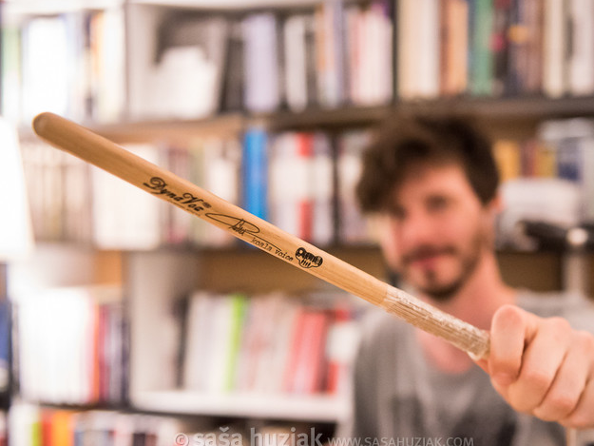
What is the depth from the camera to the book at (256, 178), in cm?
142.3
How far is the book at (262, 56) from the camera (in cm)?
143.3
